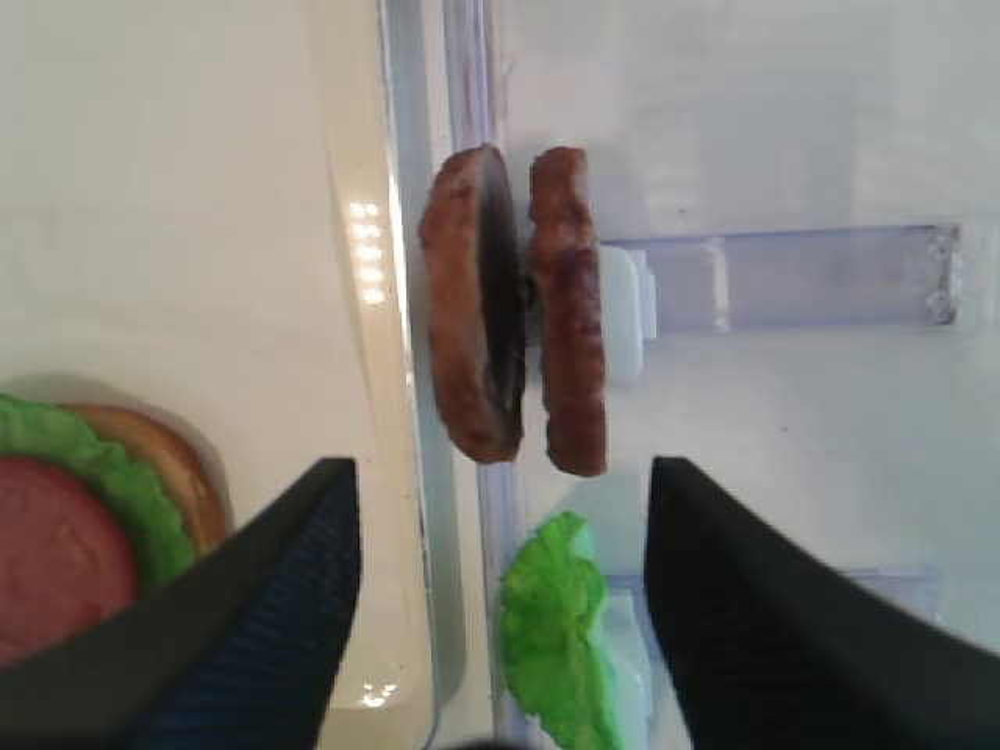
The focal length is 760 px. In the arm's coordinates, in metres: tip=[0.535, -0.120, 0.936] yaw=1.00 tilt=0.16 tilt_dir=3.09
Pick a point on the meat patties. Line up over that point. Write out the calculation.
Meat patties: pixel (516, 313)
Going straight down, the gripper lands at: (525, 374)
Error right in the image ≈ -0.003 m
Error up in the image ≈ 0.014 m
Image right, in the arm's axes = (cos(yaw), sin(yaw)) = (cos(1.00), sin(1.00)) = (0.540, 0.841)
Image up, in the arm's axes = (-sin(yaw), cos(yaw)) = (-0.841, 0.540)
Move = error right × image right + error up × image up = -0.003 × (0.540, 0.841) + 0.014 × (-0.841, 0.540) = (-0.013, 0.005) m
Target = tip + move = (0.535, -0.120) + (-0.013, 0.005) = (0.522, -0.115) m
Length of the move = √((-0.013)² + 0.005²) = 0.014 m
Lined up before moving (within 0.02 m)? 0.014 < 0.02, so yes
